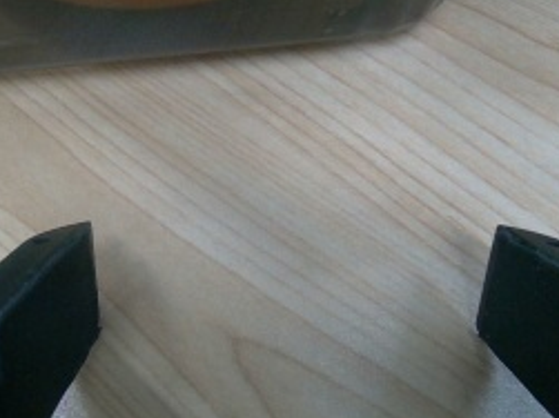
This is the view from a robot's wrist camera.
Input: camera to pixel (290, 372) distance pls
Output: Roughly 0.097 m.
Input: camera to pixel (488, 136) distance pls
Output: Roughly 0.132 m.
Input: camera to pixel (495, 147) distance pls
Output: Roughly 0.130 m.
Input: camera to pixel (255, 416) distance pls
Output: Roughly 0.092 m.
